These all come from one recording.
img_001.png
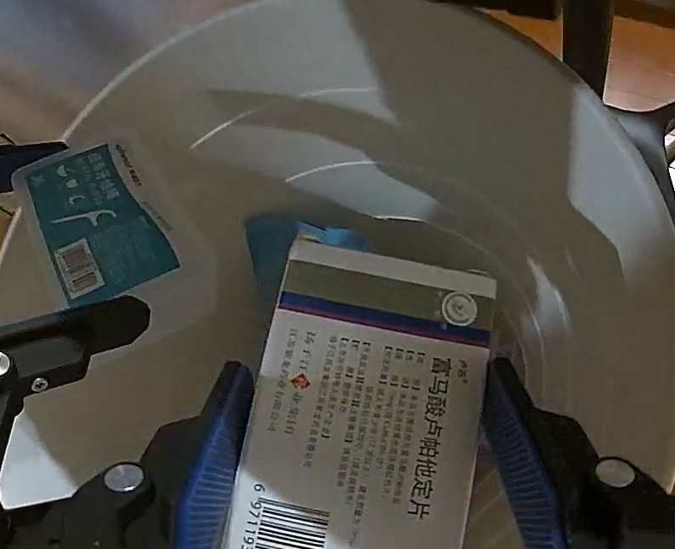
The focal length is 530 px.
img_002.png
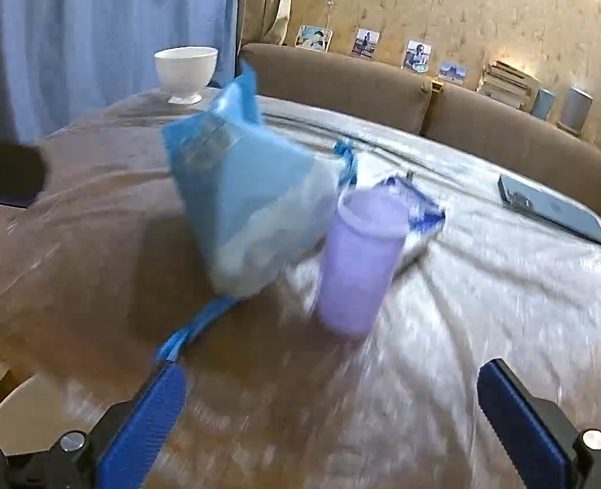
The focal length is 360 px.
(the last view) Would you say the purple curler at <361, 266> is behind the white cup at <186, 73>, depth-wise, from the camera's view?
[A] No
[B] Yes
A
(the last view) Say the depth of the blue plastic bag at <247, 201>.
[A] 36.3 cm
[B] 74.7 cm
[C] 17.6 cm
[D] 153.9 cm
C
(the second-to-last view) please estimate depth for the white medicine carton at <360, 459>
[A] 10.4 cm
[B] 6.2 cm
A
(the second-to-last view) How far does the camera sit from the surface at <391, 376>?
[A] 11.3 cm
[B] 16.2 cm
A
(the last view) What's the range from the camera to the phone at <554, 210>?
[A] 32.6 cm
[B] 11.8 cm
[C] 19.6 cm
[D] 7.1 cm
A
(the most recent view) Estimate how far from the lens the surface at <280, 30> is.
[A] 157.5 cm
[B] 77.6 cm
A
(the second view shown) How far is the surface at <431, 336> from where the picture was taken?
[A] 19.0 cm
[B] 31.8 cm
A
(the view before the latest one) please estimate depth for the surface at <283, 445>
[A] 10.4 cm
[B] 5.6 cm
A
